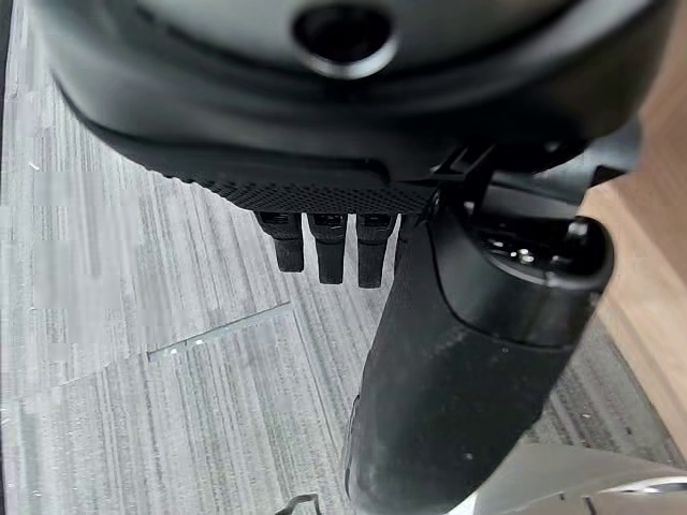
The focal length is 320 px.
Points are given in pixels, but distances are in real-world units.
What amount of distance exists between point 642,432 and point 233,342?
62.0 cm

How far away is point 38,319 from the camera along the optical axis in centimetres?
60.7

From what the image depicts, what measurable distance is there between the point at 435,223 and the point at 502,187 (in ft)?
0.04

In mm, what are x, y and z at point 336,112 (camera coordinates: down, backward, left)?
(-23, -48, 3)

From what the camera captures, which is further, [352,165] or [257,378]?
[257,378]

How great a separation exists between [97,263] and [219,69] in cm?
76.7

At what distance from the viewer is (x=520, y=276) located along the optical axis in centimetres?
5.3

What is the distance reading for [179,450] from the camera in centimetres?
51.3

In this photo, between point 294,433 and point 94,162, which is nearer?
point 294,433

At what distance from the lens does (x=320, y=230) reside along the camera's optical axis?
5.02 inches

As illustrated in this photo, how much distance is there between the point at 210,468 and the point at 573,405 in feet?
1.80

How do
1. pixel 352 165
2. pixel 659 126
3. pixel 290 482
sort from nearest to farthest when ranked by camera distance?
1. pixel 352 165
2. pixel 659 126
3. pixel 290 482

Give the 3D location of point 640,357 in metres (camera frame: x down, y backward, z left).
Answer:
(0.115, -0.428, -0.372)

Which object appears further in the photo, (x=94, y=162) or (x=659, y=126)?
(x=94, y=162)

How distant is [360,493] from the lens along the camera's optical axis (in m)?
0.10

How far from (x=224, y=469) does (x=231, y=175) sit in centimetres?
57.0

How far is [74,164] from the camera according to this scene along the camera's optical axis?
2.367 feet

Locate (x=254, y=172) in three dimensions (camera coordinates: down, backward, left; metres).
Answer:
(-0.019, -0.062, 0.020)

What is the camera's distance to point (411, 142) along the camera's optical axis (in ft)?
0.17

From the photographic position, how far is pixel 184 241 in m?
0.63

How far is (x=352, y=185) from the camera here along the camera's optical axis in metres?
0.07

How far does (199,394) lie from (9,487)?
35.5 centimetres

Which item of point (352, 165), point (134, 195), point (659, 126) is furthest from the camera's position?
point (134, 195)
